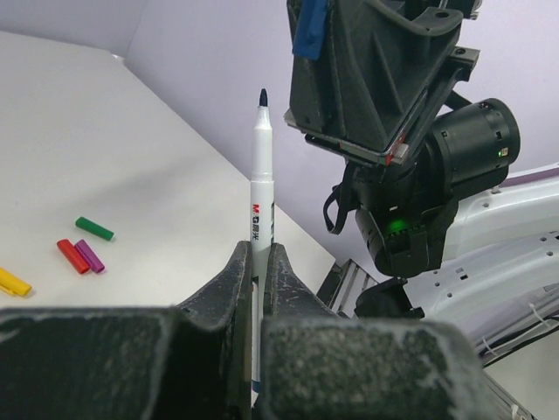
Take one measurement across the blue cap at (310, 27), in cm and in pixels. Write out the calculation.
True size ≈ 1.1 cm
Edges: (297, 25), (325, 31)
Size in pixels = sqrt((325 - 297)^2 + (31 - 25)^2) = 29 px
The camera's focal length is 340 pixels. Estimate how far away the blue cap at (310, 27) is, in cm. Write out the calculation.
Depth = focal length * true size / size in pixels = 340 * 1.1 / 29 = 12.9 cm
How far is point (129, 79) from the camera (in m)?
0.74
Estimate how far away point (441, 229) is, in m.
0.29
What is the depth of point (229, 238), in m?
0.55
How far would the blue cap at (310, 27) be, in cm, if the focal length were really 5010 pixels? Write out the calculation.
Depth = focal length * true size / size in pixels = 5010 * 1.1 / 29 = 190.0 cm
